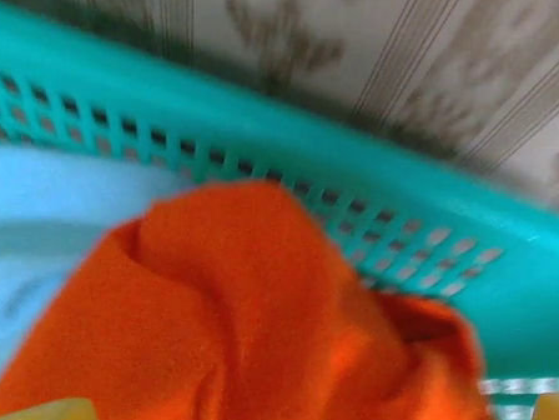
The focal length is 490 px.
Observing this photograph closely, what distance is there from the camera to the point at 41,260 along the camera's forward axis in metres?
0.153

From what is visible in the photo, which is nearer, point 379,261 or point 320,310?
point 320,310

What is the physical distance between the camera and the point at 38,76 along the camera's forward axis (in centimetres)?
16.0

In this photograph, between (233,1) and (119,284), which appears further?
(233,1)

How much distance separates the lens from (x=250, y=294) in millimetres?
135

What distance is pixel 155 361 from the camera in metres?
0.123

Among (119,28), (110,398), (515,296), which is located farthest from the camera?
(119,28)

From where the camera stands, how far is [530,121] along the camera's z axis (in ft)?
0.576

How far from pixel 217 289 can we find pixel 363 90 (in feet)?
0.341

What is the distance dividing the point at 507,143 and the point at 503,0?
6.2cm

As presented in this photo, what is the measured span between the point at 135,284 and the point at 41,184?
56mm

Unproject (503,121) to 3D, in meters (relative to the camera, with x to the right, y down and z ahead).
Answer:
(0.085, -0.033, 0.180)

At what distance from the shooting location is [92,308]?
0.423 feet

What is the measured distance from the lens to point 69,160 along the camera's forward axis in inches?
6.71

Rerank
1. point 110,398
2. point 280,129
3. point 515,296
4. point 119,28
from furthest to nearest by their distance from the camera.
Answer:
point 119,28 → point 515,296 → point 280,129 → point 110,398

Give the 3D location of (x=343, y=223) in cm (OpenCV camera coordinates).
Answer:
(2.5, 0.5, 18.7)

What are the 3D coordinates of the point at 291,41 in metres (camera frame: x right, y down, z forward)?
(0.005, -0.063, 0.188)

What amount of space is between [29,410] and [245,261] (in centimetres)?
6.7

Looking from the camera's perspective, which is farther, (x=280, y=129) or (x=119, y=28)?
(x=119, y=28)

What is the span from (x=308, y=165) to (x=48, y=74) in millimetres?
86

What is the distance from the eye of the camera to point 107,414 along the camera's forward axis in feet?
0.381

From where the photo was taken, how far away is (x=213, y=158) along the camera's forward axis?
174 millimetres

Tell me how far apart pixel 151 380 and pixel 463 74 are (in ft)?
0.464
